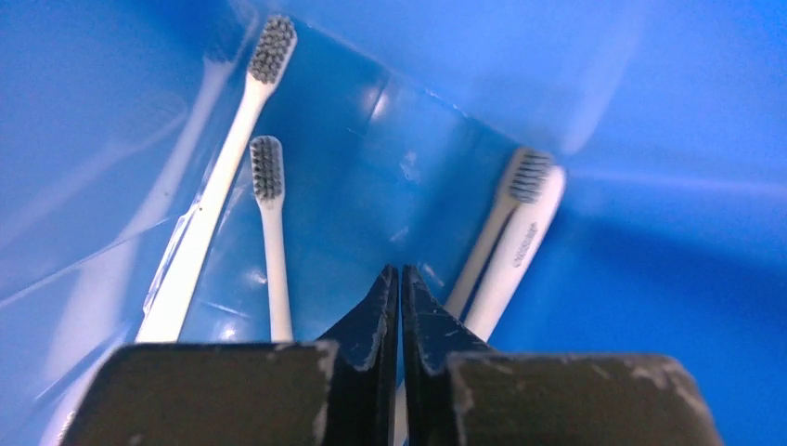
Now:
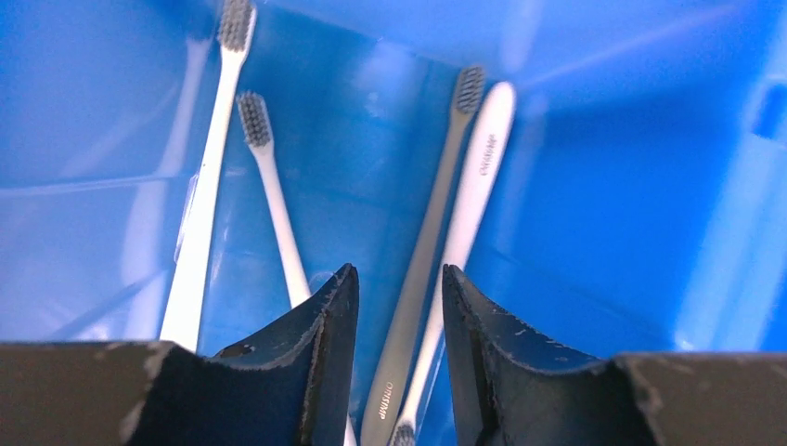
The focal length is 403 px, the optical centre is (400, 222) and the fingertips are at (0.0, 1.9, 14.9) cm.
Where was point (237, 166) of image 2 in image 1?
[239, 213]
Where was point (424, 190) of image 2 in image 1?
[448, 269]
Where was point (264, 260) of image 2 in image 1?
[249, 322]
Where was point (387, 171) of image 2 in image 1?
[410, 241]
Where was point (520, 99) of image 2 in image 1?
[568, 188]
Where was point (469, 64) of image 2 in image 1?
[529, 143]
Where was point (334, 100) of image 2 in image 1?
[365, 153]
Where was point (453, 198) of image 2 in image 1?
[478, 283]
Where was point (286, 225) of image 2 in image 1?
[282, 287]
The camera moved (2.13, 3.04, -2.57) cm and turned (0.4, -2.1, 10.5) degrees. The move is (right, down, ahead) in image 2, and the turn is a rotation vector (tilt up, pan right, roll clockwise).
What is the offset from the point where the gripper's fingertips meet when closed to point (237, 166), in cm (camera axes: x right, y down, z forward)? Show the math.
In image 1: (239, 213)
Lens distortion: small
With the camera's turn undone = (239, 213) rotated by (-0.4, 2.1, -10.5) degrees = (257, 244)
Parallax in y = 244 − 166 = 78 px
Pixels from centre = 244 − 222 = 22 px
Depth = (focal length × move down − pixels from centre × move ahead) / parallax = (403 × 3.04 − 22 × (-2.57)) / 78 = (1225.12 − (-56.54)) / 78 = 1281.66 / 78 = 16.4 cm
Right of the camera = (x − centre x) × depth / focal length = (237 − 400) × 16.4 / 403 = -6.6 cm
Down from the camera = (y − centre y) × depth / focal length = (166 − 222) × 16.4 / 403 = -2.3 cm
Offset = (right, down, depth) − fingertips = (-6.6, -2.3, 16.4) − (0.0, 1.9, 14.9) = (-6.6, -4.2, 1.5) cm
Between the fingers? no
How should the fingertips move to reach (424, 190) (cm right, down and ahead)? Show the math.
In image 1: (448, 269)
Lens distortion: small
With the camera's turn undone = (448, 269) rotated by (-0.4, 2.1, -10.5) degrees = (471, 261)
Parallax in y = 261 − 190 = 71 px
Pixels from centre = 261 − 222 = 39 px
Depth = (focal length × move down − pixels from centre × move ahead) / parallax = (403 × 3.04 − 39 × (-2.57)) / 71 = (1225.12 − (-100.23)) / 71 = 1325.35 / 71 = 18.7 cm
Right of the camera = (x − centre x) × depth / focal length = (424 − 400) × 18.7 / 403 = 1.1 cm
Down from the camera = (y − centre y) × depth / focal length = (190 − 222) × 18.7 / 403 = -1.5 cm
Offset = (right, down, depth) − fingertips = (1.1, -1.5, 18.7) − (0.0, 1.9, 14.9) = (1.1, -3.4, 3.8) cm
Between the fingers? no
